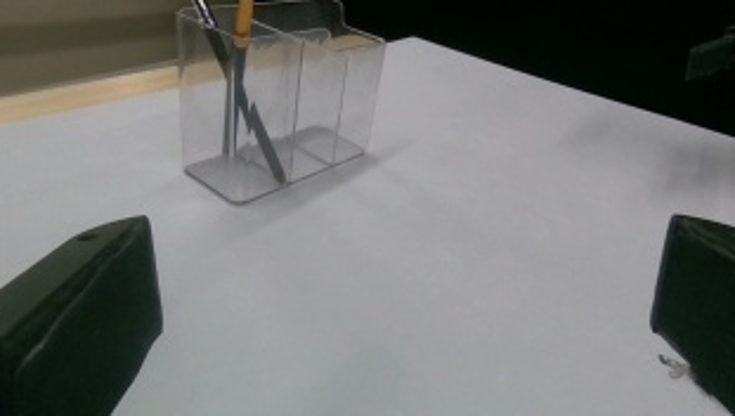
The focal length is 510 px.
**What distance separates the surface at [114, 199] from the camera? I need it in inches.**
11.5 inches

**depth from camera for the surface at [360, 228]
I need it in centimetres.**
30.7 centimetres

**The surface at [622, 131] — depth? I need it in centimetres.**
51.8 centimetres

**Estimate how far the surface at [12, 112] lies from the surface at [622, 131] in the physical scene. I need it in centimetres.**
55.5 centimetres

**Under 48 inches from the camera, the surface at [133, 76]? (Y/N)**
Y

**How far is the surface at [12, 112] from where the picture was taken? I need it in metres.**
0.405 metres

